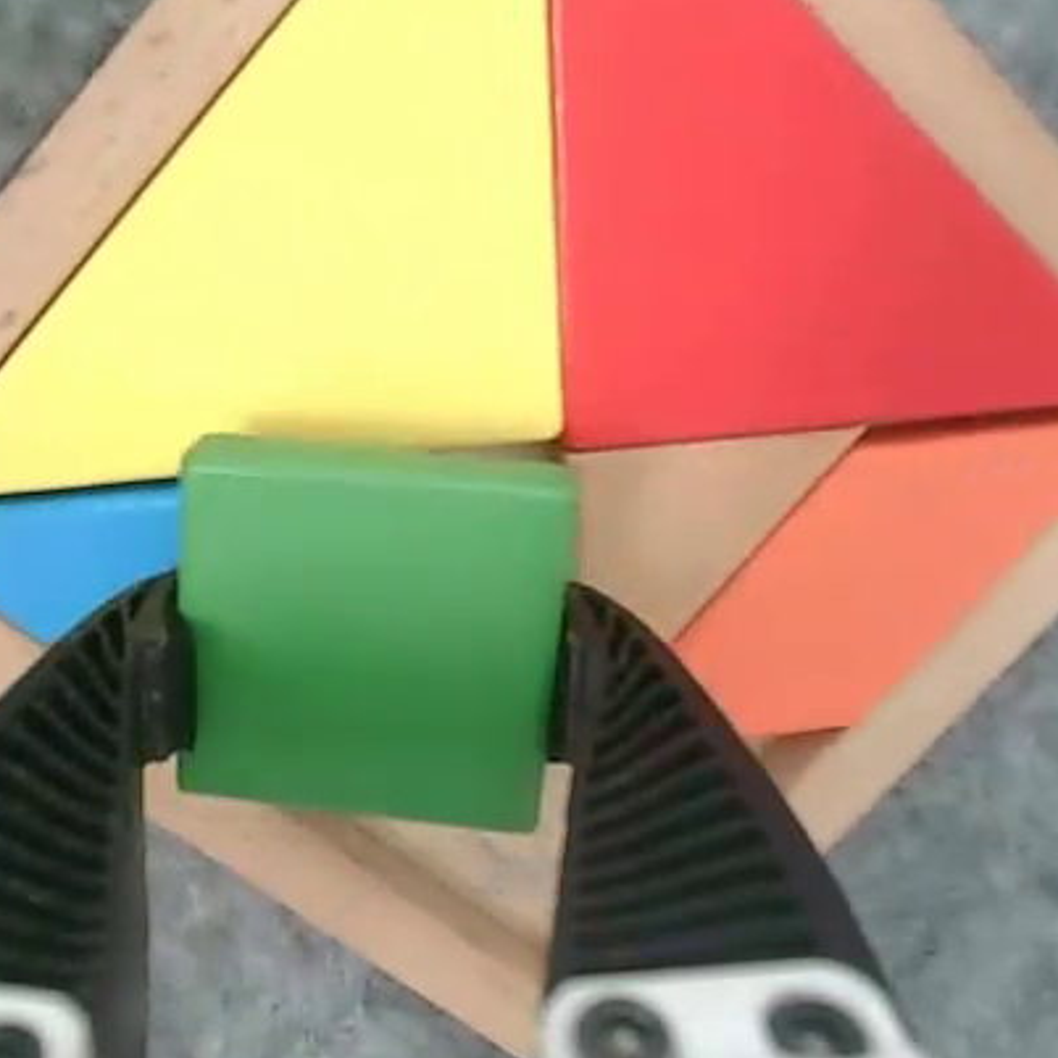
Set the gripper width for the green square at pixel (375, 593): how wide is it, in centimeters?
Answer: 3.6 centimeters
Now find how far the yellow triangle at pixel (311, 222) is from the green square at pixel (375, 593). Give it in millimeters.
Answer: 39 millimeters
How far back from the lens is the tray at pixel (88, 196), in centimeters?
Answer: 11.9 centimeters
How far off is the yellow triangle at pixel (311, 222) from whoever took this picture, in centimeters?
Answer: 12.2 centimeters
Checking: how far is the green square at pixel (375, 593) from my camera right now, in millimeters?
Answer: 113 millimeters
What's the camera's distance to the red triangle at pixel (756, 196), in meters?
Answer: 0.125 meters
